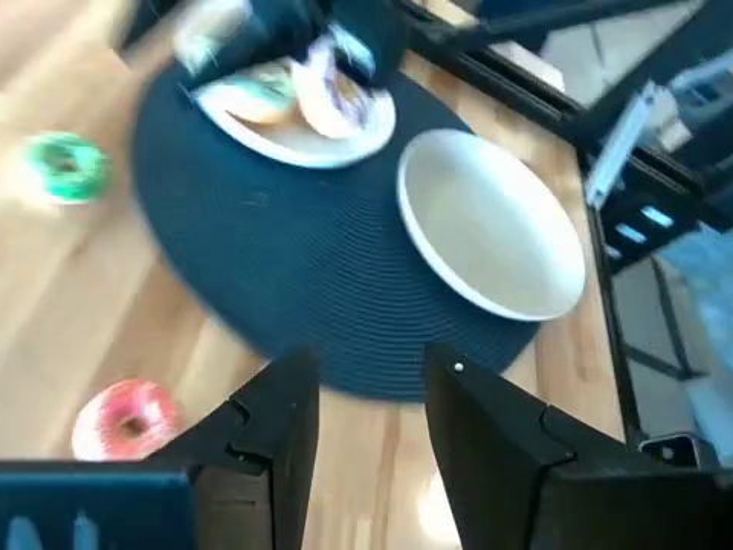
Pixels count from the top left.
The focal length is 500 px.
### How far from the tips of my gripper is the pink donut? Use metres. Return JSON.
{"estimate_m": 0.187}

